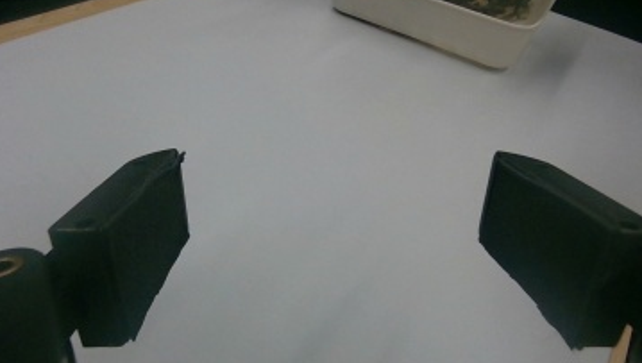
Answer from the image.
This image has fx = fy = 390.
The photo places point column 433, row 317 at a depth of 213 millimetres.
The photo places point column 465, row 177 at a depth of 293 millimetres.
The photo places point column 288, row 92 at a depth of 342 millimetres.
